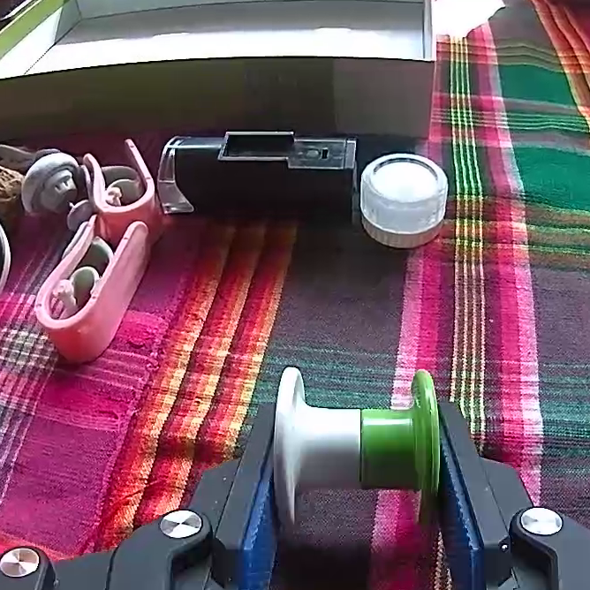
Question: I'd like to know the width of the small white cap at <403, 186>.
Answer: 2.7 cm.

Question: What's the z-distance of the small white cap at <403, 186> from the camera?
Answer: 16.6 cm.

